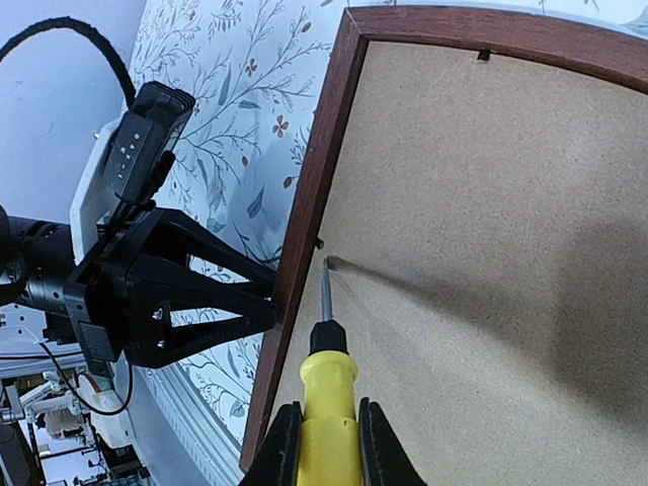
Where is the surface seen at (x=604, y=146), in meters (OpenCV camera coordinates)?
(0.090, -0.031, 0.083)

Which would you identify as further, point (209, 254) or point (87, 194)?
point (209, 254)

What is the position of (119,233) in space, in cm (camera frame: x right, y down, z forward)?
(-11.0, -0.4, 16.2)

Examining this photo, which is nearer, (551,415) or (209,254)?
(551,415)

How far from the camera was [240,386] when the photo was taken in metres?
0.26

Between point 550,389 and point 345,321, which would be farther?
point 345,321

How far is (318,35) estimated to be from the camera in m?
0.18

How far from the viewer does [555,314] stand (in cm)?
9.8

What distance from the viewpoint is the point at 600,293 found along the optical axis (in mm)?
87

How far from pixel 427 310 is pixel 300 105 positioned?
0.13 meters

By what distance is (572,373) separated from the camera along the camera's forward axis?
0.304 feet

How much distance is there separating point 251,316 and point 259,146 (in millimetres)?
110

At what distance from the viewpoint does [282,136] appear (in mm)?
201

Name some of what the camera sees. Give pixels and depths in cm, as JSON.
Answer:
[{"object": "yellow-handled screwdriver", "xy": [326, 380], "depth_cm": 9.6}]

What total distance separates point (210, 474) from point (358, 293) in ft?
1.12

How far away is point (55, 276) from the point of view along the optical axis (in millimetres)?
147

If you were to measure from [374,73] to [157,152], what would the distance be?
0.332ft

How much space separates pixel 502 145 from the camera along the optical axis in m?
0.11
